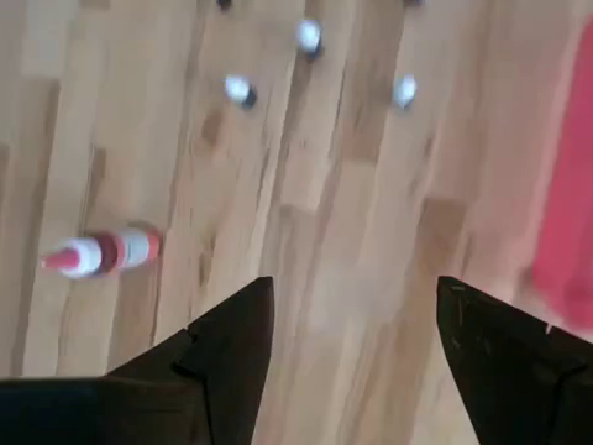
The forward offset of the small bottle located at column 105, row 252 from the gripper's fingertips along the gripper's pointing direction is 175 mm.
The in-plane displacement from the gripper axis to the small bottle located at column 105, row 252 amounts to 173 mm to the left and 70 mm down.
